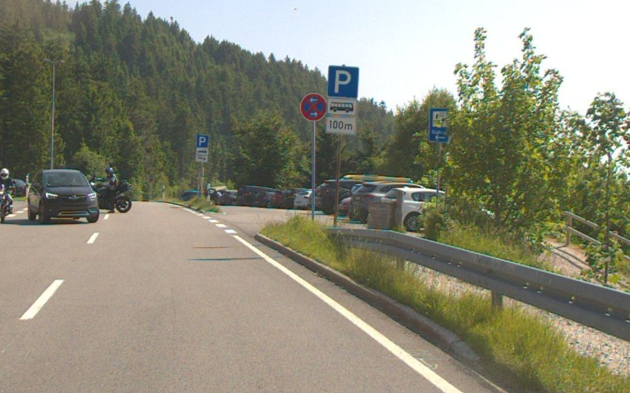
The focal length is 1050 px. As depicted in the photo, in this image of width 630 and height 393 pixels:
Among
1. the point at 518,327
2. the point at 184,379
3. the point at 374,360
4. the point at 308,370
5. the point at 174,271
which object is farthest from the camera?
the point at 174,271

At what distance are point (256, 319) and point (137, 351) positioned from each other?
2.40m

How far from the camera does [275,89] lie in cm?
2314

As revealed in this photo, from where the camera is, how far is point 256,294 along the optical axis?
13300mm

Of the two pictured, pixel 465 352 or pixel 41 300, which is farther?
pixel 41 300

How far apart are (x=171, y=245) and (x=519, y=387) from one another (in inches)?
599

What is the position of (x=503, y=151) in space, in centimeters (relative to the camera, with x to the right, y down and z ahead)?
(427, -97, 2436)

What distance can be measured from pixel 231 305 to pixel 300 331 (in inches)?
81.5

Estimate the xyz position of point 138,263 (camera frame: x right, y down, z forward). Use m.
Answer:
(-2.99, 1.09, 17.59)

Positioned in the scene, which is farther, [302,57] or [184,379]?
[302,57]

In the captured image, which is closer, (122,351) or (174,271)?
(122,351)

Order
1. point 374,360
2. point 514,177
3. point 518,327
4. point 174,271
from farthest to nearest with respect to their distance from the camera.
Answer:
point 514,177 → point 174,271 → point 518,327 → point 374,360

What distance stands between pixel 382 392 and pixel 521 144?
15.6 meters

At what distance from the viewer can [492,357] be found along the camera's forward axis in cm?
899

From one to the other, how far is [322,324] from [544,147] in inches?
512

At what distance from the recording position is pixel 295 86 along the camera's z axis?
75.4 feet

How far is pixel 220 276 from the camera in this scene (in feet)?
50.9

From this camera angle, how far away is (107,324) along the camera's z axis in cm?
1043

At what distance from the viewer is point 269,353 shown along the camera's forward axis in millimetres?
9012

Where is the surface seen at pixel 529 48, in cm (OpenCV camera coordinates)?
(467, -309, 2340)

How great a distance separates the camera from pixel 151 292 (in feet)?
44.3

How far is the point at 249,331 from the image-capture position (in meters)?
10.2

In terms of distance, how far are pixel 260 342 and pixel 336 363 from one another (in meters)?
1.12
